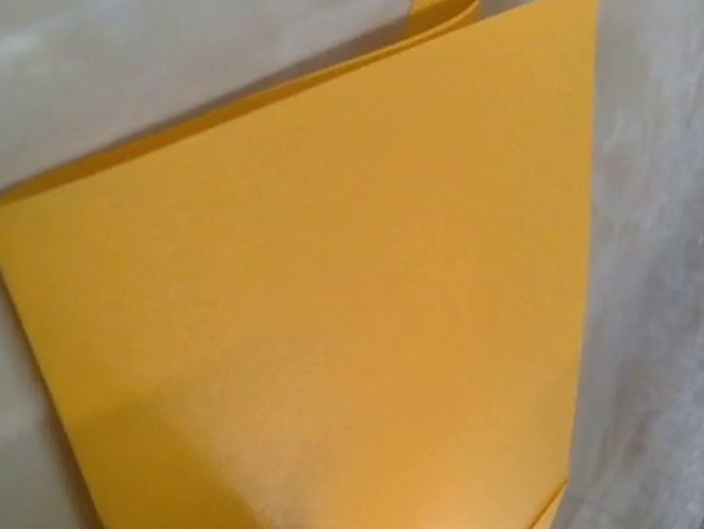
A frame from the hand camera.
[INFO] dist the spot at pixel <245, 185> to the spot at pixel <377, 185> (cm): 2
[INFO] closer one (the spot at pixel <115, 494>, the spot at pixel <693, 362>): spot at pixel <115, 494>
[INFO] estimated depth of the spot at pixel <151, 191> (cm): 6
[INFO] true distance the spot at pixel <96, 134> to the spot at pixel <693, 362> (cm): 30
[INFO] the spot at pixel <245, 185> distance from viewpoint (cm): 7
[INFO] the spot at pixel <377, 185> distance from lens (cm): 9
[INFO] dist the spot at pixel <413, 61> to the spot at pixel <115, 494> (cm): 6
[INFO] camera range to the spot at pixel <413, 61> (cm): 9
